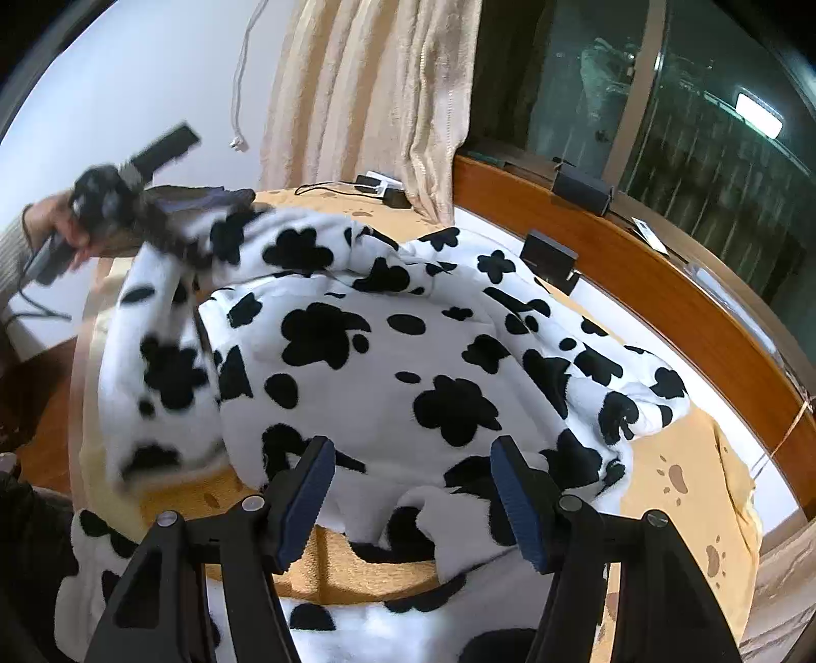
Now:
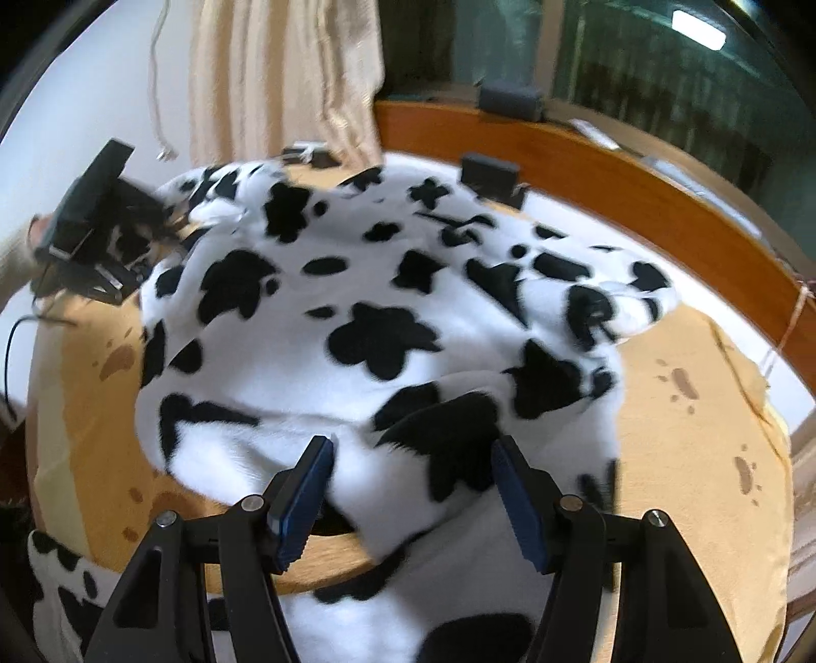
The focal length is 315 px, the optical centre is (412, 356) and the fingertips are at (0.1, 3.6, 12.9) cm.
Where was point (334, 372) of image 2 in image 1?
[416, 432]
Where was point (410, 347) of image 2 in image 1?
[476, 422]
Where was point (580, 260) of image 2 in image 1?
[616, 360]
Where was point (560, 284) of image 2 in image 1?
[599, 387]
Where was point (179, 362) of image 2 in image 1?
[273, 394]
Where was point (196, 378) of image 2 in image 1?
[294, 414]
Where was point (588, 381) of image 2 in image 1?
[604, 468]
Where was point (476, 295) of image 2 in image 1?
[530, 383]
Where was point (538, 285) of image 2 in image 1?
[581, 384]
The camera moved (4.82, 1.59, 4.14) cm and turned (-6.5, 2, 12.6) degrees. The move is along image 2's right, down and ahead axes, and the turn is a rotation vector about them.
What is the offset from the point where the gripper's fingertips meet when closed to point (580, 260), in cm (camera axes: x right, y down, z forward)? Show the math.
Match in image 1: (616, 360)
Lens distortion: too large to triangulate
Estimated depth ≈ 28.2 cm
Right of the camera ≈ 17.4 cm
Down from the camera ≈ -9.9 cm
Offset = (right, down, depth) − fingertips = (17.4, -9.9, 28.2) − (0.1, 3.6, 12.9) = (17.3, -13.5, 15.3) cm
Between the fingers? no
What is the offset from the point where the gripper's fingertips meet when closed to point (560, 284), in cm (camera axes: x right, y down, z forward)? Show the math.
Match in image 1: (599, 387)
Lens distortion: too large to triangulate
Estimated depth ≈ 18.7 cm
Right of the camera ≈ 9.7 cm
Down from the camera ≈ -4.7 cm
Offset = (right, down, depth) − fingertips = (9.7, -4.7, 18.7) − (0.1, 3.6, 12.9) = (9.6, -8.3, 5.8) cm
Between the fingers? no
